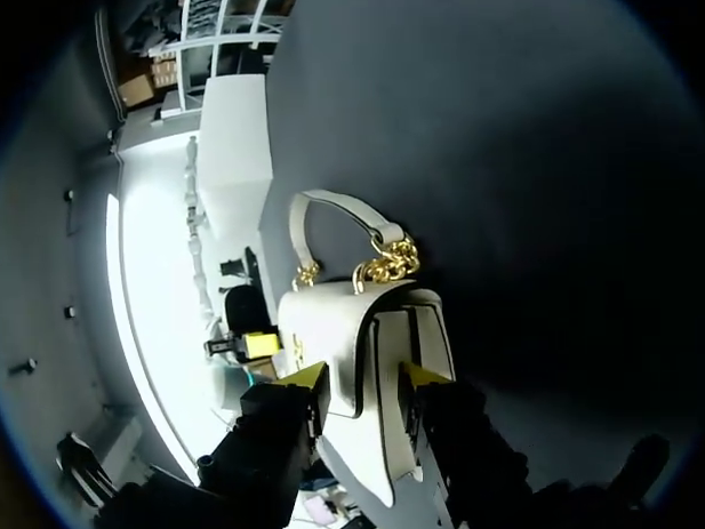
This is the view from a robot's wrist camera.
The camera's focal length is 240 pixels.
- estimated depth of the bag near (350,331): 102mm
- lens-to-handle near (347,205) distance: 161mm
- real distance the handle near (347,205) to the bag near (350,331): 91mm
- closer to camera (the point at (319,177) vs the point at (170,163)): the point at (319,177)
